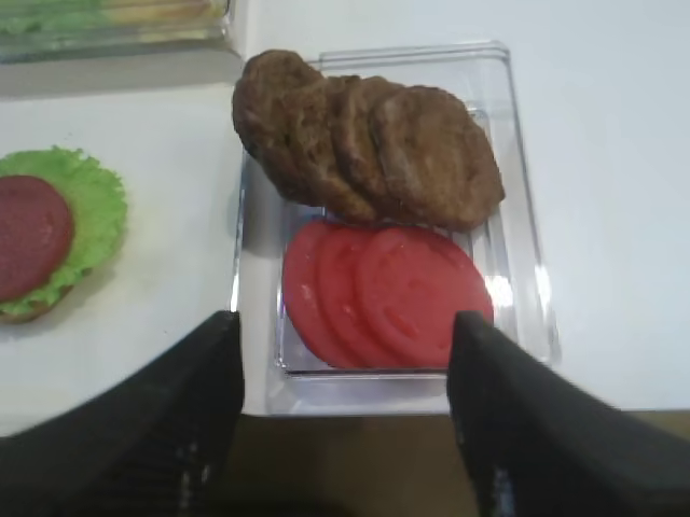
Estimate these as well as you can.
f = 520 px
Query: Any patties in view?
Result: yes
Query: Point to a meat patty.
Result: (437, 156)
